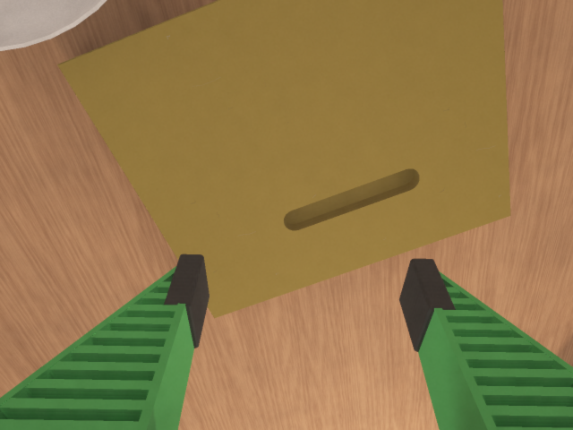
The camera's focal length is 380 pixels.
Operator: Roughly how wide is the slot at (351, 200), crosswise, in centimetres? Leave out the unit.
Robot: 1.5
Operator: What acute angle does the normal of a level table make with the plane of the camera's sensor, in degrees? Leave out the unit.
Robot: 60
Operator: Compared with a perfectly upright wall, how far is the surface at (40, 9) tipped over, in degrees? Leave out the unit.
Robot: 35
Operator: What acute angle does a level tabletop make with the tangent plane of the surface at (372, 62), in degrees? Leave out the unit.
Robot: 0
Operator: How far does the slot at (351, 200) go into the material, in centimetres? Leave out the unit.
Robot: 0.8
